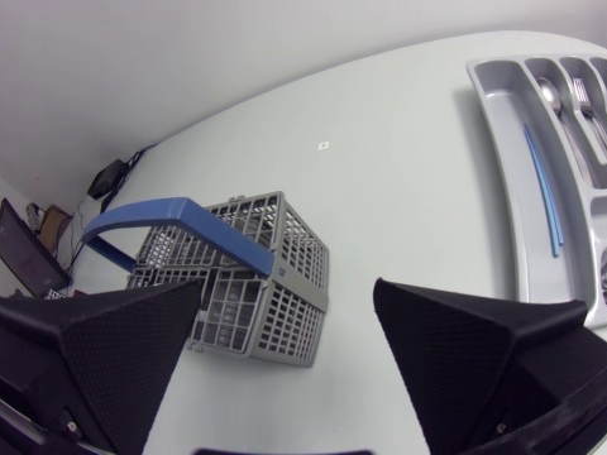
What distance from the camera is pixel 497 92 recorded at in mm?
325

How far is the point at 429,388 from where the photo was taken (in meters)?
0.075

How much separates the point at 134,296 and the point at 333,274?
0.906ft

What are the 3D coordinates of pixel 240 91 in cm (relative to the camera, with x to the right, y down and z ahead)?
(-16.5, -36.2, 69.3)

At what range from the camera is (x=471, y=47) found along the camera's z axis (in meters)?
0.402

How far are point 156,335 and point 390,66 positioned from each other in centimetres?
57.8

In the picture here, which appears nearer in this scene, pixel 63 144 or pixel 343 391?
pixel 343 391

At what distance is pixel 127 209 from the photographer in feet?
0.606

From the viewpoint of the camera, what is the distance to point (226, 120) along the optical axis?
688mm

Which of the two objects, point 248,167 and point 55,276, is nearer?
point 248,167

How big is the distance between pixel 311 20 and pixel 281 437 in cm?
70.9

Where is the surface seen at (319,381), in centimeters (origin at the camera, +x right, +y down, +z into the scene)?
(1.8, 16.1, 27.1)

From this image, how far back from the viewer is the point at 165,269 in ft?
0.938

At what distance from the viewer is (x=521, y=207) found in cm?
24.6

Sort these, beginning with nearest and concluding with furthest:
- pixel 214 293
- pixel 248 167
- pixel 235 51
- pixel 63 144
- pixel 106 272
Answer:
pixel 214 293
pixel 248 167
pixel 235 51
pixel 106 272
pixel 63 144

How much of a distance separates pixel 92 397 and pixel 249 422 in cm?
30.2

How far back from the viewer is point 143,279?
30.0 cm

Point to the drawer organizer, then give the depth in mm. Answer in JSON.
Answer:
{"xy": [526, 192], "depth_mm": 250}
